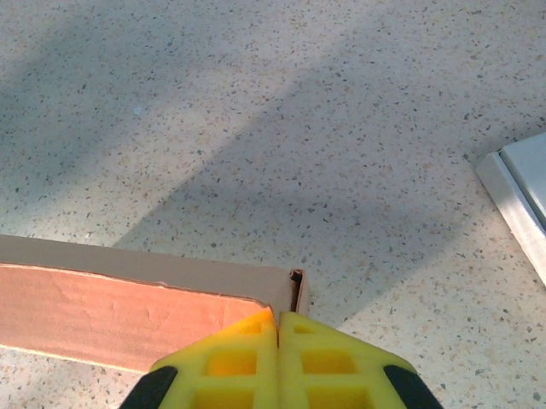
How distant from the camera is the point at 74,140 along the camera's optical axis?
0.912 ft

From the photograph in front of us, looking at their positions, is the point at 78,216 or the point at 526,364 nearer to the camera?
the point at 526,364

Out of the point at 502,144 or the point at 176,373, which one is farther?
the point at 502,144

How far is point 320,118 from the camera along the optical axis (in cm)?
25.1

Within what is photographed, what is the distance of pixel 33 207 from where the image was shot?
262mm

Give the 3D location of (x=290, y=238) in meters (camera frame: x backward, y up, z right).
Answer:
(-0.224, -0.020, 0.011)

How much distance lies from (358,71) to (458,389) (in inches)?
8.82

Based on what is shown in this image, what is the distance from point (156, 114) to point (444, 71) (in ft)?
0.747

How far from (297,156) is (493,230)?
0.445 ft

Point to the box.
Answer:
(128,307)

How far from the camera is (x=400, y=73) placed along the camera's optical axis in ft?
0.829

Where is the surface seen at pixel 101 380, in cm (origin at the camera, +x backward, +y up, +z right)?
(-21.2, -11.1, -11.0)

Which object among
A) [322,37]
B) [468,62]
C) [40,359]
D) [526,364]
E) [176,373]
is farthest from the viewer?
[322,37]

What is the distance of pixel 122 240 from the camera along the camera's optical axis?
24.1 centimetres

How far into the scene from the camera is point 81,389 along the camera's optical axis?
0.694ft

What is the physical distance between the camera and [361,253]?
0.702 ft

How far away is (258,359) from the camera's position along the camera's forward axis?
0.067 meters

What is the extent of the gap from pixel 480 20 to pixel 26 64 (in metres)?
0.402
